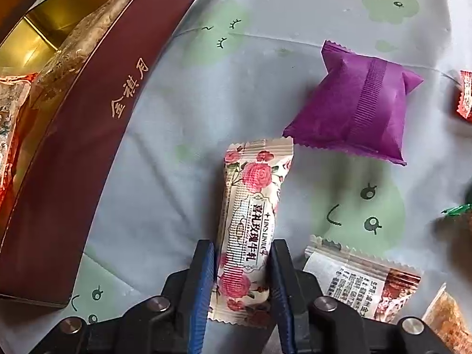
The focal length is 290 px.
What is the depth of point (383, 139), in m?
0.11
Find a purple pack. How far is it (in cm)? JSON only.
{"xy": [354, 112], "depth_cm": 11.4}
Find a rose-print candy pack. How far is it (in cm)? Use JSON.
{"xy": [256, 168], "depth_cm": 12.4}
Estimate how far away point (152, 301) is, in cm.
7.7
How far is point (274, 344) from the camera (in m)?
0.10
